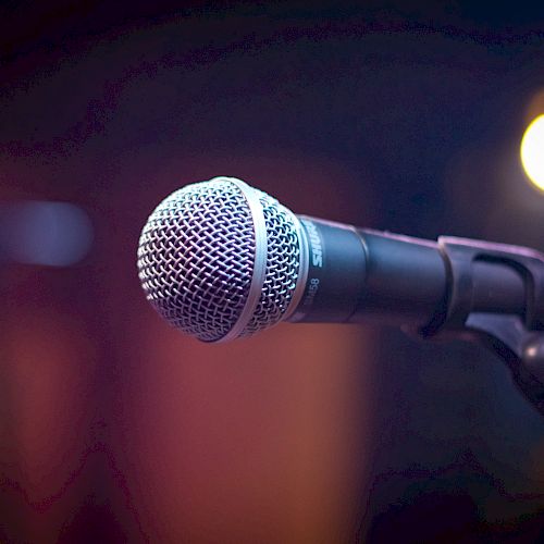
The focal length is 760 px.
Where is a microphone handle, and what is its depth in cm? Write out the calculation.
Pixel: (394, 279)
Edges: (309, 270), (524, 292)
Size in the image = sqrt((524 - 309)**2 + (292 - 270)**2) = 216 px
Actual size ~ 7.3 cm
Depth = focal length * actual size / size in the image = 760 * 7.3 / 216 = 25.7 cm
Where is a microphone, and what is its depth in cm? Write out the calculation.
Pixel: (311, 268)
Edges: (138, 251), (543, 291)
Size in the image = sqrt((543 - 138)**2 + (291 - 251)**2) = 407 px
Actual size ~ 12.4 cm
Depth = focal length * actual size / size in the image = 760 * 12.4 / 407 = 23.2 cm
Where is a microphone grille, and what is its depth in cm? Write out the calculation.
Pixel: (221, 260)
Edges: (138, 251), (299, 267)
Size in the image = sqrt((299 - 138)**2 + (267 - 251)**2) = 162 px
Actual size ~ 4.8 cm
Depth = focal length * actual size / size in the image = 760 * 4.8 / 162 = 22.5 cm
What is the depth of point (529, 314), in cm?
29.2
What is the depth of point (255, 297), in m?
0.22
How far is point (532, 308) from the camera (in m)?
0.29
